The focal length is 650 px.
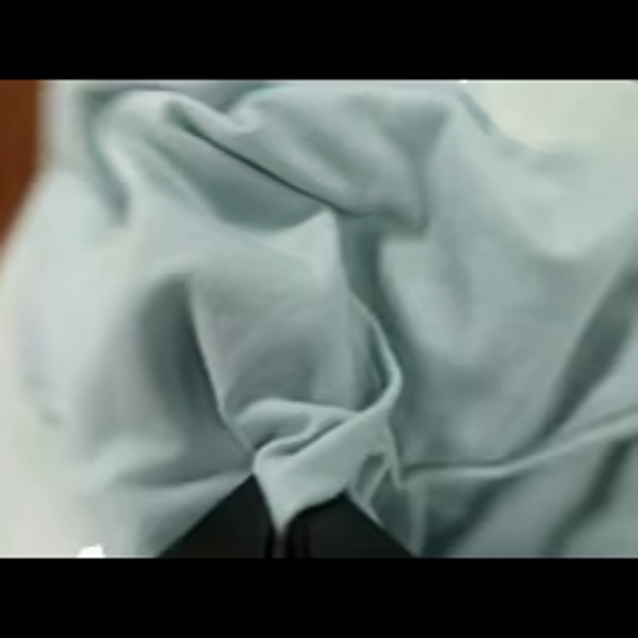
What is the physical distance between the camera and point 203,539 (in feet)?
0.453
